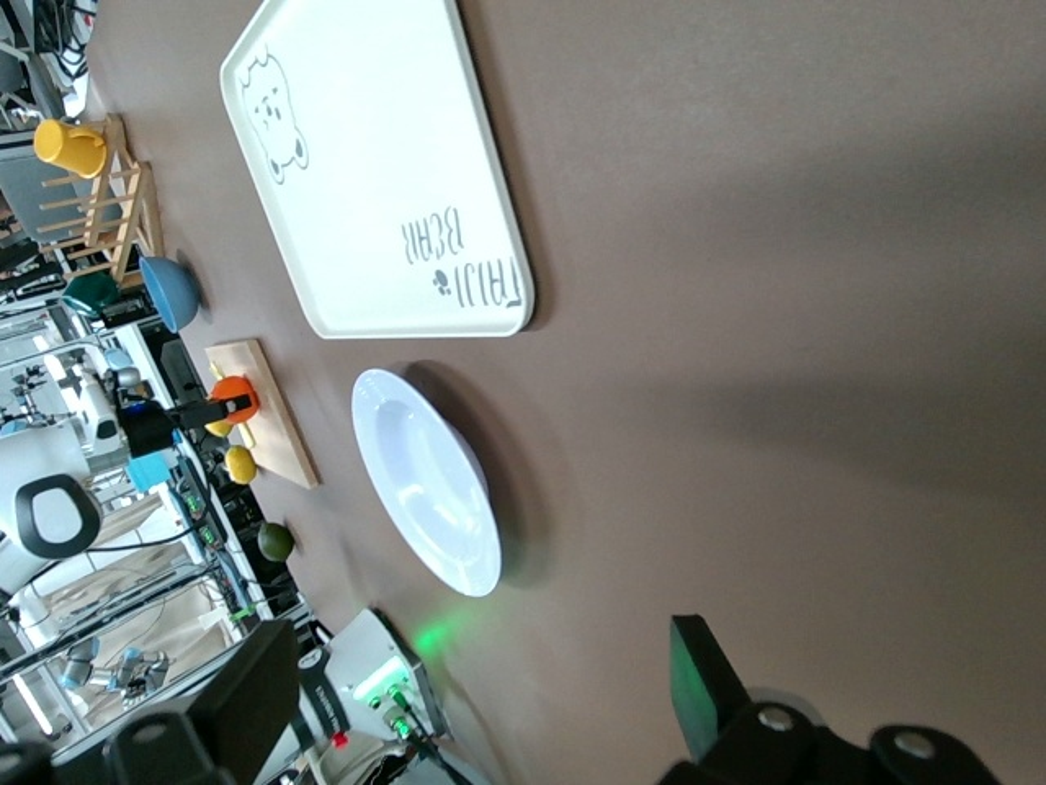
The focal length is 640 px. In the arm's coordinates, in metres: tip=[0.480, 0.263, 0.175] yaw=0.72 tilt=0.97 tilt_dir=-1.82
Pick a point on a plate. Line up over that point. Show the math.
Plate: at (430, 476)
Where the gripper would land: (827, 378)
Error right in the picture: about -0.317 m
Error up in the picture: about -0.260 m
Picture right, in the arm's axes = (cos(yaw), sin(yaw)) = (cos(0.72), sin(0.72)) = (0.752, 0.659)
Picture up, in the arm's axes = (-sin(yaw), cos(yaw)) = (-0.659, 0.752)
Move = error right * picture right + error up * picture up = -0.317 * (0.752, 0.659) + (-0.260) * (-0.659, 0.752) = (-0.067, -0.404) m
Target = tip + move = (0.480, 0.263) + (-0.067, -0.404) = (0.413, -0.141) m
Distance to move = sqrt((-0.067)^2 + (-0.404)^2) = 0.410 m
Already lined up (within 0.02 m)? 0.410 >= 0.02, so no
